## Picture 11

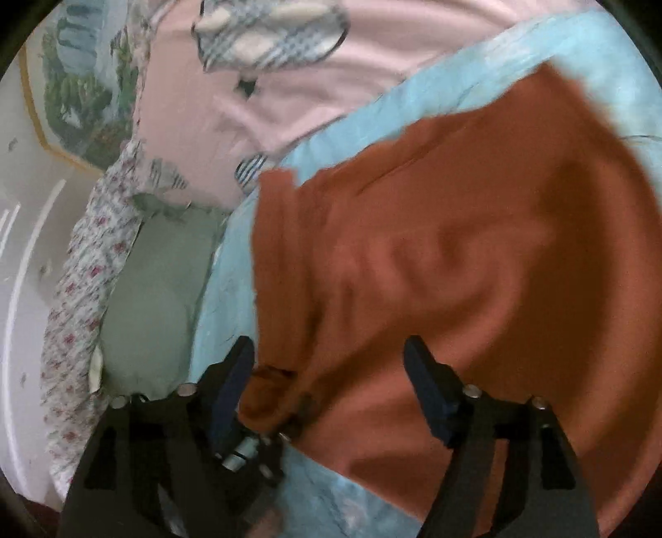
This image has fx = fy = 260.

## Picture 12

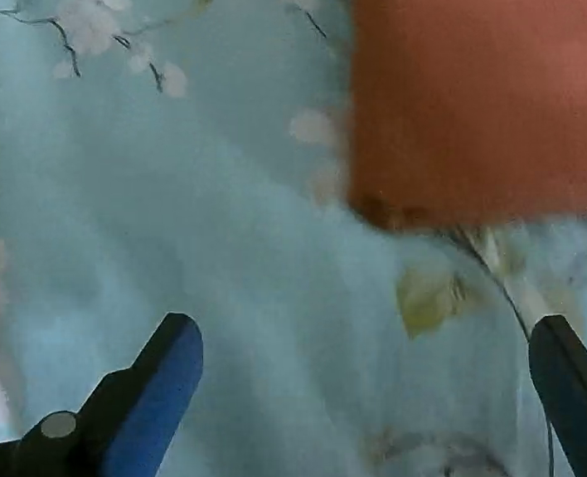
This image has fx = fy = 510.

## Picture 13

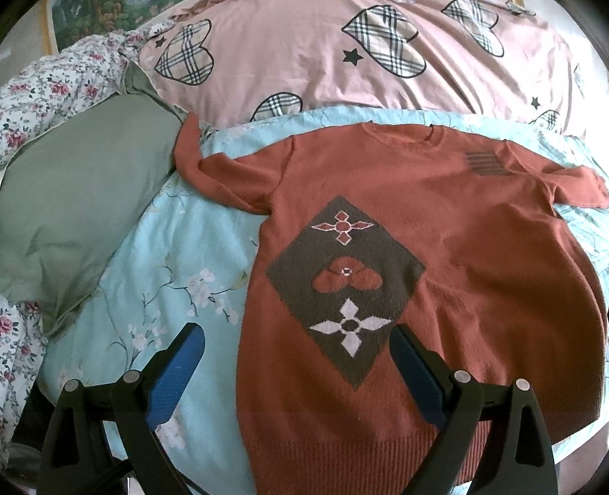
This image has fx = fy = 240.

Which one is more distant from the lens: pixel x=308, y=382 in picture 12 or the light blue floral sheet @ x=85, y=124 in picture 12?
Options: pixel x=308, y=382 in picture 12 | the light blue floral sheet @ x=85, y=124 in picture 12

the light blue floral sheet @ x=85, y=124 in picture 12

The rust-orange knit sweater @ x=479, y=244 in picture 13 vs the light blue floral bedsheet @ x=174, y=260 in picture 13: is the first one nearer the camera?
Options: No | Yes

Yes

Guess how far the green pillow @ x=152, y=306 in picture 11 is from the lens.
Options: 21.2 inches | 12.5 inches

21.2 inches

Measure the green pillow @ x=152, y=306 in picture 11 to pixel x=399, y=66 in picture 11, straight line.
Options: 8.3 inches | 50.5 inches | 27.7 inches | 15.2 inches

27.7 inches

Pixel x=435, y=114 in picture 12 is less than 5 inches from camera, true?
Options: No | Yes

No

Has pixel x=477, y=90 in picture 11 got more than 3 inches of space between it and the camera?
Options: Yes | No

Yes

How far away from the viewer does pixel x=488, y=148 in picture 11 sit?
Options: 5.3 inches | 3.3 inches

5.3 inches

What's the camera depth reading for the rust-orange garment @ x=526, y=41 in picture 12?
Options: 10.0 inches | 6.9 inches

6.9 inches

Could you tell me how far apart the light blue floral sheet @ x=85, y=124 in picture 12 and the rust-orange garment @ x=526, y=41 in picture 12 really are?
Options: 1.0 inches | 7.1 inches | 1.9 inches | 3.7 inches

7.1 inches

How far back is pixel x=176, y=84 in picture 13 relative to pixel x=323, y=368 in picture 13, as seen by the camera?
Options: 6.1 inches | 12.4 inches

12.4 inches

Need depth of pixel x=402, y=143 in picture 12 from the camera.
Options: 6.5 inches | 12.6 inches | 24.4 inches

6.5 inches

